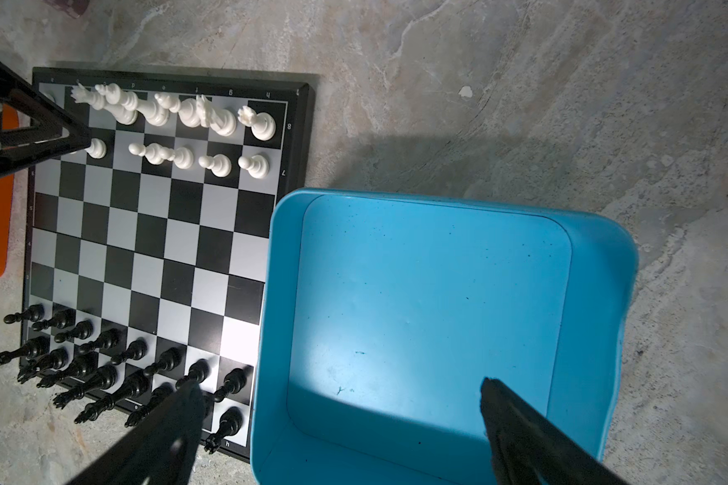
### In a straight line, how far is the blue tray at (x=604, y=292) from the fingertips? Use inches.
5.7

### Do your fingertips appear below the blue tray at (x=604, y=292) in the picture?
yes

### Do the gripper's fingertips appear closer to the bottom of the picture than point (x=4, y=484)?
no

